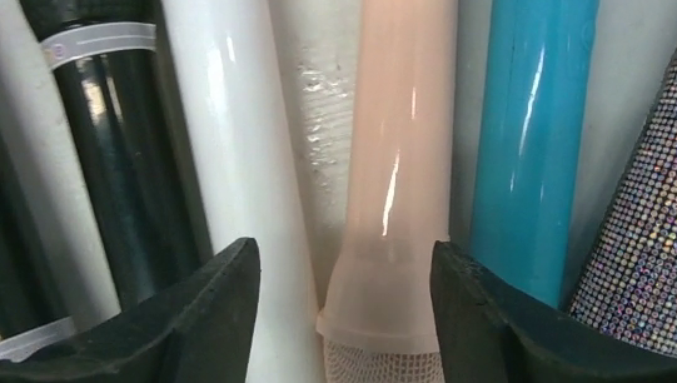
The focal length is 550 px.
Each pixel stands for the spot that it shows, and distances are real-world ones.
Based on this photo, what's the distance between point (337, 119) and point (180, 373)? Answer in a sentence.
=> As the crow flies, point (337, 119) to point (180, 373) is 14.0 centimetres.
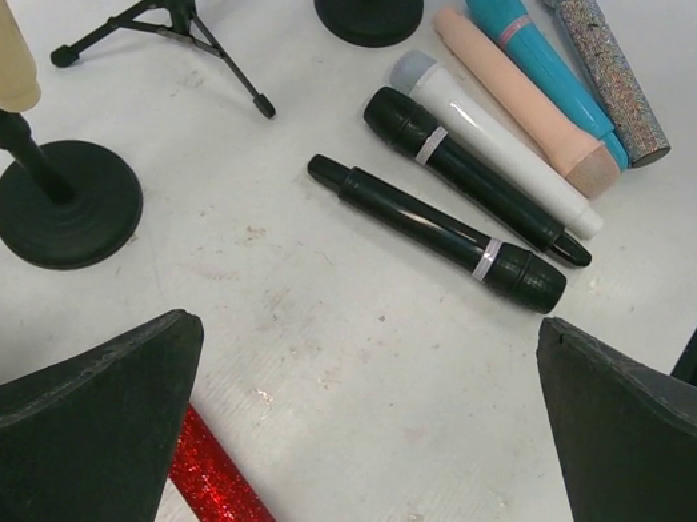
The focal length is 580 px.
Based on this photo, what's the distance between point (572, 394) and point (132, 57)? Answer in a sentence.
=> As the crow flies, point (572, 394) to point (132, 57) is 52.7 centimetres.
